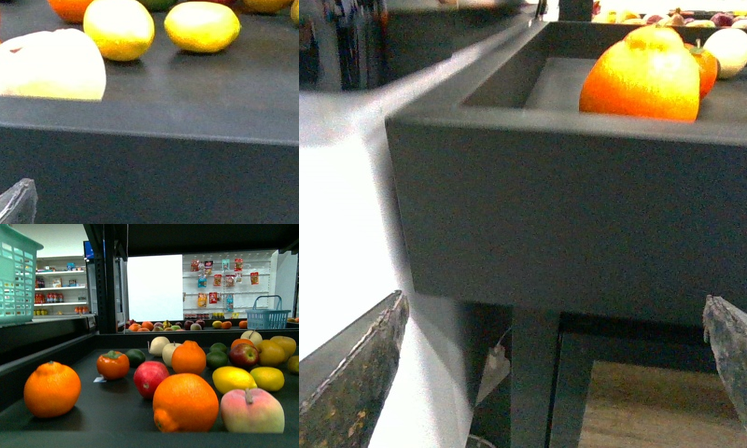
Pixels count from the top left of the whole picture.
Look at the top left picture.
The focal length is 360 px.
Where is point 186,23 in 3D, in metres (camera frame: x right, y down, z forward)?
(0.039, -0.092, 0.376)

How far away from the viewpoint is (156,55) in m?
0.391

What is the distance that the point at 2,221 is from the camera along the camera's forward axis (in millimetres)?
81

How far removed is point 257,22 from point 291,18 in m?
0.048

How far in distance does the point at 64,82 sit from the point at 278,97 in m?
0.186

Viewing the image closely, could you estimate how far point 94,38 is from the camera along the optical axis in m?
0.362

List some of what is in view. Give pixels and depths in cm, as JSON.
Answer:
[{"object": "pale peach", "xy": [48, 65], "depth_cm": 22.6}, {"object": "lemon", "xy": [118, 26], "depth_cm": 35.2}]

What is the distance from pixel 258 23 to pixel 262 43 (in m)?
0.070

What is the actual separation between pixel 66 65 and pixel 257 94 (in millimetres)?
173

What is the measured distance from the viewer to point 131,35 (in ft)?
1.161

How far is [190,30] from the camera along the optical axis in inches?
14.80

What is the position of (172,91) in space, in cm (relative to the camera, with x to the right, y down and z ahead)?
(2.1, -1.9, 32.5)

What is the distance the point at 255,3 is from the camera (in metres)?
0.502

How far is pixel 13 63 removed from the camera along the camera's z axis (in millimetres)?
226

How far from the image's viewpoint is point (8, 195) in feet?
0.291
